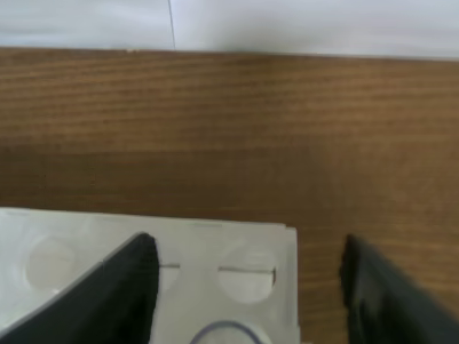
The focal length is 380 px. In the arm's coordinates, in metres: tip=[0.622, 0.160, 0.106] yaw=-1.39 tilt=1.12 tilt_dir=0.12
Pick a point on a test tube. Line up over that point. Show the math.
Test tube: pixel (221, 328)
Going straight down, the gripper lands at: (248, 269)
Offset right in the picture ≈ -0.007 m
Offset up in the picture ≈ -0.017 m
Picture right, in the arm's axes = (cos(yaw), sin(yaw)) = (cos(-1.39), sin(-1.39)) = (0.180, -0.984)
Picture up, in the arm's axes = (-sin(yaw), cos(yaw)) = (0.984, 0.180)
Move = offset right × picture right + offset up × picture up = -0.007 × (0.180, -0.984) + (-0.017) × (0.984, 0.180) = (-0.018, 0.004) m
Goal = tip + move = (0.622, 0.160) + (-0.018, 0.004) = (0.604, 0.164) m
Distance to move = √((-0.018)² + 0.004²) = 0.018 m
Lined up before moving (within 0.02 m)? 0.018 < 0.02, so yes
